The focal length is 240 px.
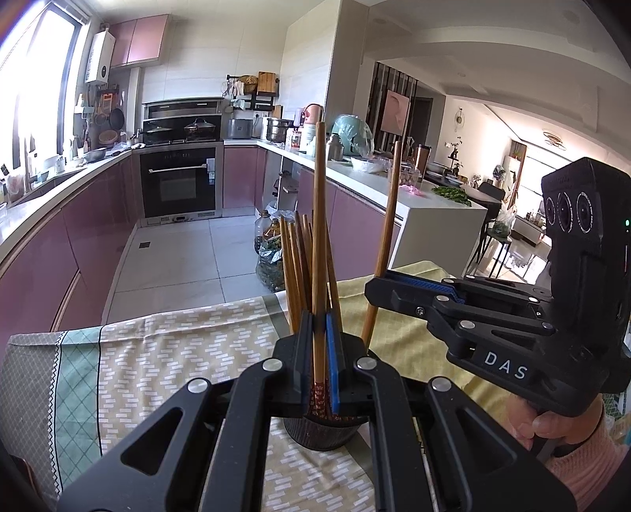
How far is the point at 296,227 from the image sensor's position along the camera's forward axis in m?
0.20

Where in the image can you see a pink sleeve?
[587,464]

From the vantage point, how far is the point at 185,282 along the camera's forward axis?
1.44 meters

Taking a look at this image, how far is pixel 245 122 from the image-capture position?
2087 millimetres

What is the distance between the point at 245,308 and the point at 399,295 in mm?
274

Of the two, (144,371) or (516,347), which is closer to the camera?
(516,347)

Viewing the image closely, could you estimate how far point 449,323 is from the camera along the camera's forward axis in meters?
0.10

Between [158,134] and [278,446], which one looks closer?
[278,446]

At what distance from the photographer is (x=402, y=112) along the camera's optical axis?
3189 millimetres

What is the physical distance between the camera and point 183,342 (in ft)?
0.90

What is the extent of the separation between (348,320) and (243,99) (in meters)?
2.74

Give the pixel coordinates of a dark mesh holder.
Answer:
[320, 433]

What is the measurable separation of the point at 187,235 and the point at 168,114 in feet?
4.45

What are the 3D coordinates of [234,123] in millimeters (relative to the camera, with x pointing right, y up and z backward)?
(-813, 1297, -2034)

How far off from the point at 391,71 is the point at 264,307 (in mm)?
3974

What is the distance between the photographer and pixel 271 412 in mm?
66

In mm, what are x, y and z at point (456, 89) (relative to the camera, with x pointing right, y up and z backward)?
(2532, 3016, -3116)

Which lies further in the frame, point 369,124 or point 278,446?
point 369,124

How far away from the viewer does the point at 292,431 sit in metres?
0.20
